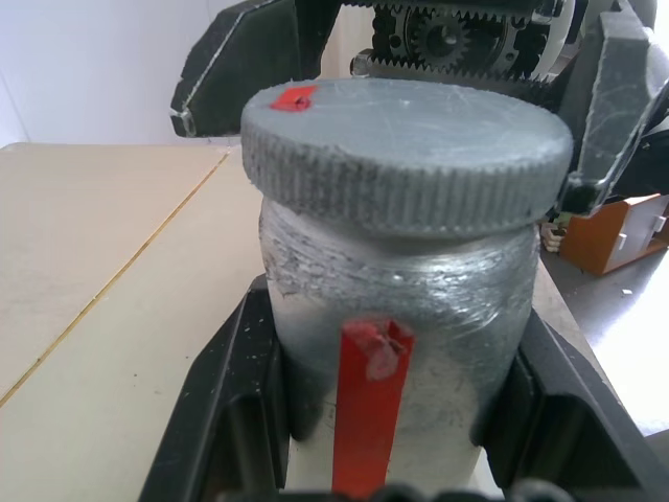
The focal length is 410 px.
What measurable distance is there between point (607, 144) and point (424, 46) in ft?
0.226

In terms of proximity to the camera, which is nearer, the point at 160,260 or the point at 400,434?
the point at 400,434

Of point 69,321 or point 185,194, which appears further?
point 185,194

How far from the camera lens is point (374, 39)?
0.116 meters

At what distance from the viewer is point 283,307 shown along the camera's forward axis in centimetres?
6.2

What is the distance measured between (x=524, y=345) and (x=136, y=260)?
1.225ft

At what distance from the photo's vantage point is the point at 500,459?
0.068 metres

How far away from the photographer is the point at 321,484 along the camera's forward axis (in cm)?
7.3

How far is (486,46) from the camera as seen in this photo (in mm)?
105

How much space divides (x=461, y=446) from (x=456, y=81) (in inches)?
3.56

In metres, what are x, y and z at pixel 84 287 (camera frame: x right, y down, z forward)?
(-0.208, 0.028, 0.343)

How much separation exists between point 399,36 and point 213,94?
0.067 metres

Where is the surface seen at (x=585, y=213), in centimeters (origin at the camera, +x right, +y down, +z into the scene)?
(3.6, -0.6, 5.8)

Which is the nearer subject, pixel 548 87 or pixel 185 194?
pixel 548 87

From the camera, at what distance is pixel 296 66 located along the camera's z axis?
94mm

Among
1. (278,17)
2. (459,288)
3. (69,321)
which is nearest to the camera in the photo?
(459,288)

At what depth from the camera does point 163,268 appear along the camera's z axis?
0.365 meters

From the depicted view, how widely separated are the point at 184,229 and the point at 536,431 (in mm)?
406

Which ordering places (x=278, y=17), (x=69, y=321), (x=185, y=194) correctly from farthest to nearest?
(x=185, y=194) > (x=69, y=321) > (x=278, y=17)

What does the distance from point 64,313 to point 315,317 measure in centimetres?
33.2

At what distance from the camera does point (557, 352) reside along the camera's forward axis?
0.210 feet

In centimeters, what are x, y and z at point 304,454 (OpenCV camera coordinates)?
(-0.5, 3.6, 7.4)

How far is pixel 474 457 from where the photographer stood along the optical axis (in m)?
0.074
